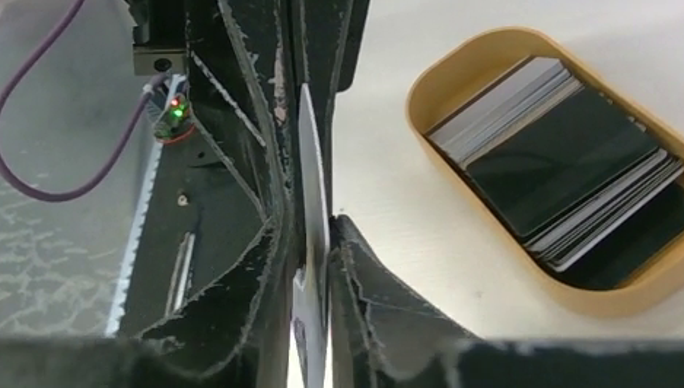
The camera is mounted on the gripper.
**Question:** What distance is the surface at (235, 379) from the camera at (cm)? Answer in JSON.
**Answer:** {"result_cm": 4.3}

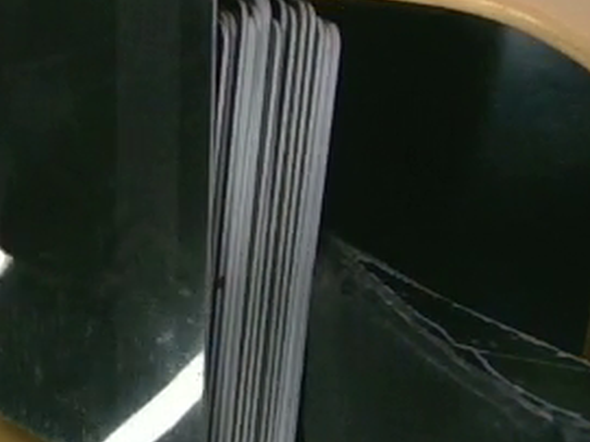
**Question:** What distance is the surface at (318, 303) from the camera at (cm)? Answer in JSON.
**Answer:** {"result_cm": 12.9}

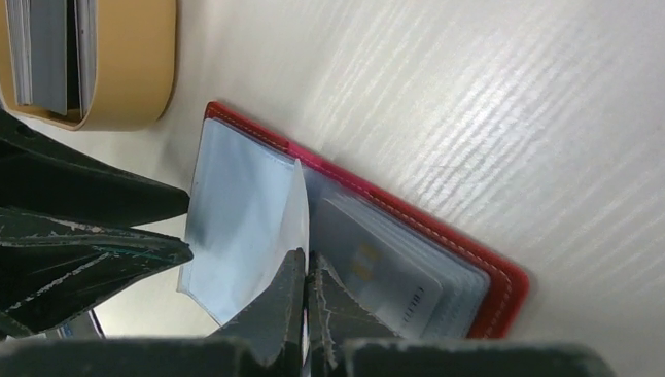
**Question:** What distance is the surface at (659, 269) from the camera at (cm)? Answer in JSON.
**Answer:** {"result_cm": 10.4}

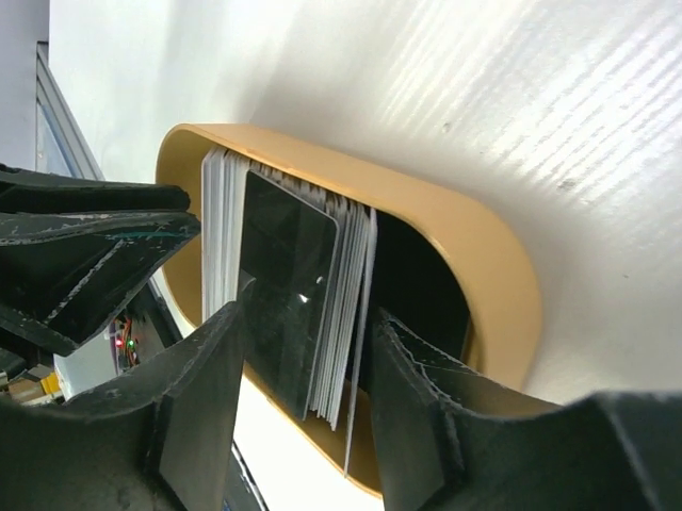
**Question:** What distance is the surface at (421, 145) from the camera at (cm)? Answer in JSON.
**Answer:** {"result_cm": 16.6}

